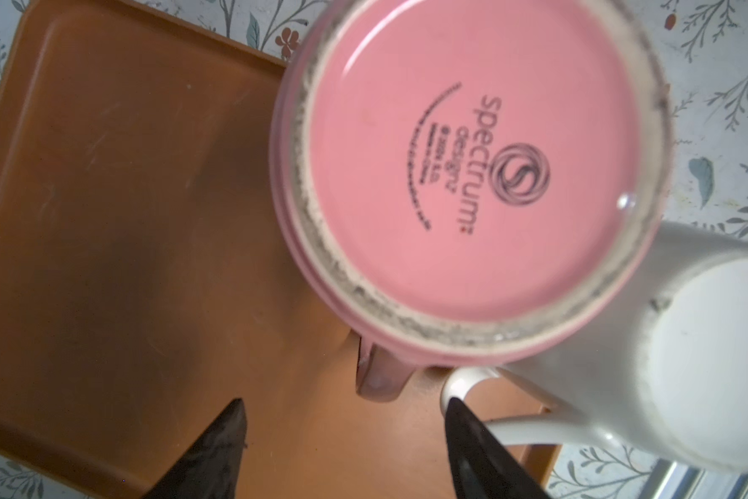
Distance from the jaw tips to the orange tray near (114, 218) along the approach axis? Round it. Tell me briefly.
Close to 11 cm.
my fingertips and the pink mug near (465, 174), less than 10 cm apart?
Yes.
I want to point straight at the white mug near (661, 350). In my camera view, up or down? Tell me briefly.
Up, in the camera frame.
